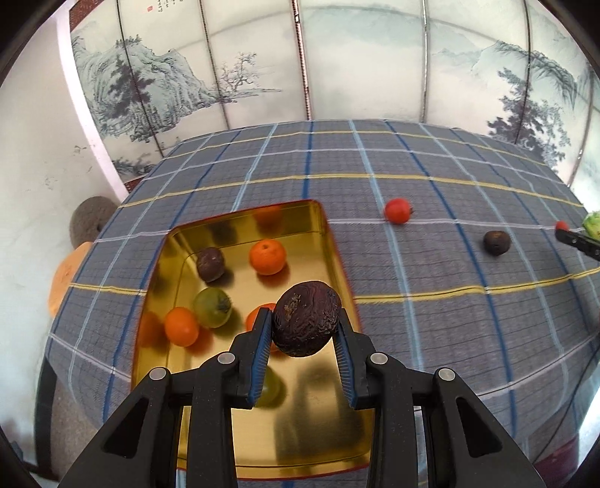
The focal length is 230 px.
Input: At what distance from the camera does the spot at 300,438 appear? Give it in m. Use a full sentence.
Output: In camera coordinates, the spot at 300,438 has a depth of 0.136 meters.
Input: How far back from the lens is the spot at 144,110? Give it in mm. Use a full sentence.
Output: The range from the camera to the spot at 144,110 is 925 millimeters.
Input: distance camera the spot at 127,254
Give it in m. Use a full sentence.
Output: From the lens, the spot at 127,254 is about 0.297 meters away.
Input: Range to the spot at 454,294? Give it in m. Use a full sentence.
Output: The camera sees the spot at 454,294 at a depth of 0.197 meters.
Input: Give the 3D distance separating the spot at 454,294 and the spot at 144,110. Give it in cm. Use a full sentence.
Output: The actual distance between the spot at 454,294 and the spot at 144,110 is close to 157.8 centimeters.
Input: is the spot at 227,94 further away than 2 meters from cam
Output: No.
